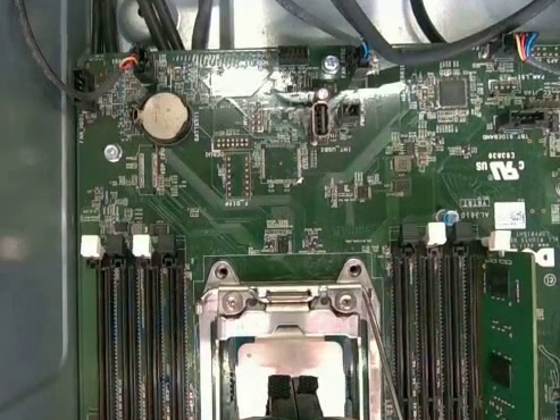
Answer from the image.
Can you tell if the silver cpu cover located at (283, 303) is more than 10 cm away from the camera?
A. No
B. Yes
B

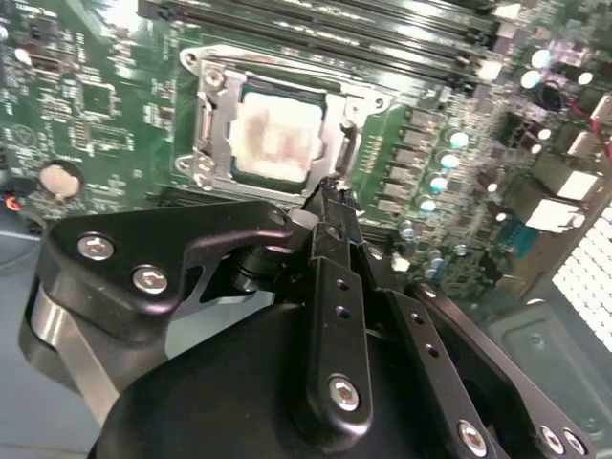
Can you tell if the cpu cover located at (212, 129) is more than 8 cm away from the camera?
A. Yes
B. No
A

